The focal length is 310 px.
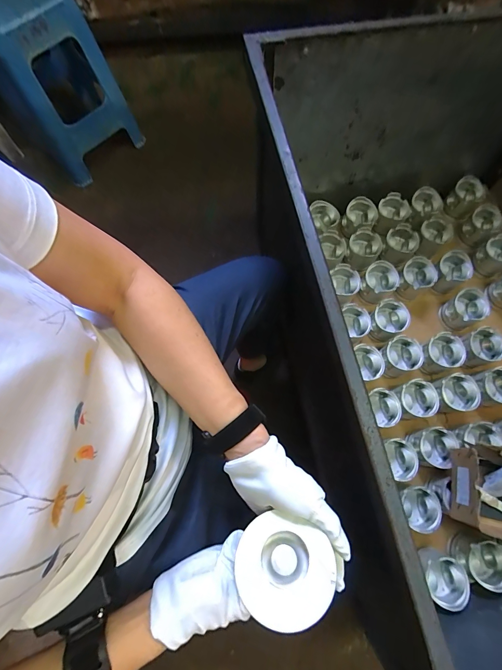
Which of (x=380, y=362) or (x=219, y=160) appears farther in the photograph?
(x=219, y=160)

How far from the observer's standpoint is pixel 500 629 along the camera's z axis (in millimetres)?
513

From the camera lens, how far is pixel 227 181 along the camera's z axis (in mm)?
1328

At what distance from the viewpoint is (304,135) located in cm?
73.9

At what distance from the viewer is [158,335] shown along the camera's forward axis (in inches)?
12.11

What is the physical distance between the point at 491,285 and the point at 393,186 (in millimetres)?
442

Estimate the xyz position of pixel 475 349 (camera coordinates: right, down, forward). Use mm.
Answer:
(603, 43, 793)

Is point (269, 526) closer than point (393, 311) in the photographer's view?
Yes

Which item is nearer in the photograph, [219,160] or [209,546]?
[209,546]

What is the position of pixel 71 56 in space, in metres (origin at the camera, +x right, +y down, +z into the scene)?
(-0.670, -1.041, 1.277)

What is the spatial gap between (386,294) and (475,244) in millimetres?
361

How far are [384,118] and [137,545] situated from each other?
0.99 meters

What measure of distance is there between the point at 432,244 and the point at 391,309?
260 mm

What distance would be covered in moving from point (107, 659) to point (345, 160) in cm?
99.8

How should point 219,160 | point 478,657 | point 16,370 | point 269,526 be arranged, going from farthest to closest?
point 219,160 → point 478,657 → point 269,526 → point 16,370

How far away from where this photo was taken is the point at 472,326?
80.4 cm

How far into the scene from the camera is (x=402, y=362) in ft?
2.59

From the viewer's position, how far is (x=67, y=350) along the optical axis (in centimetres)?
21.1

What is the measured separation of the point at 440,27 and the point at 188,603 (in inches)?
39.23

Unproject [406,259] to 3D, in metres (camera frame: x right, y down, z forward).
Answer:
(0.442, -0.207, 0.864)

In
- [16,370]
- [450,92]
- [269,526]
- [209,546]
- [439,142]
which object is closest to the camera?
[16,370]

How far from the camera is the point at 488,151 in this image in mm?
877

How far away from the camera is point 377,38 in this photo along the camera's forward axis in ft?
1.94
